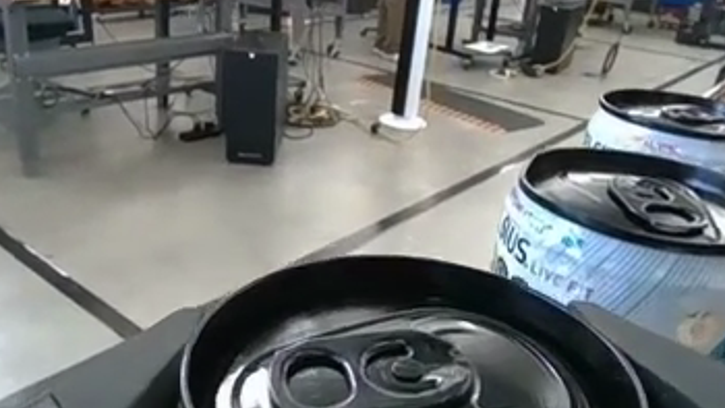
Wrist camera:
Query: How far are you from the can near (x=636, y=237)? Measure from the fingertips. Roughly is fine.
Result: About 0.05 metres.
